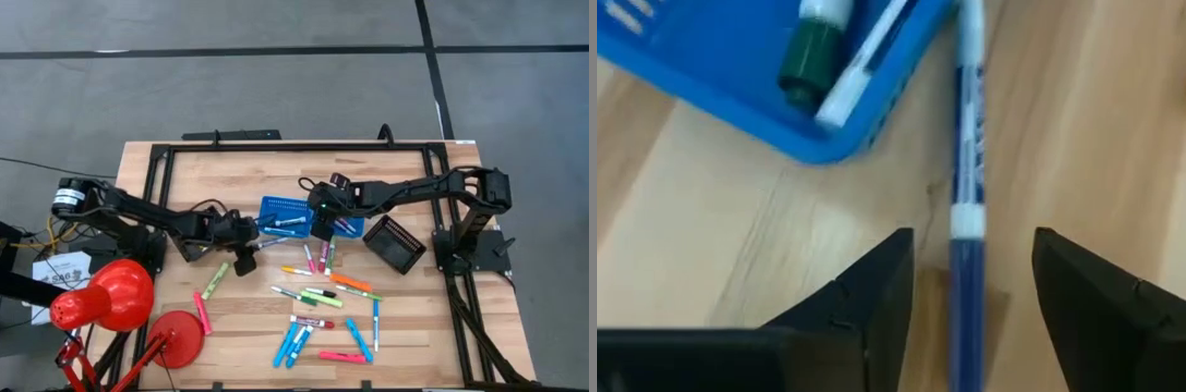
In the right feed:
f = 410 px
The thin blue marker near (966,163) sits 0.034 m from the gripper's fingertips.
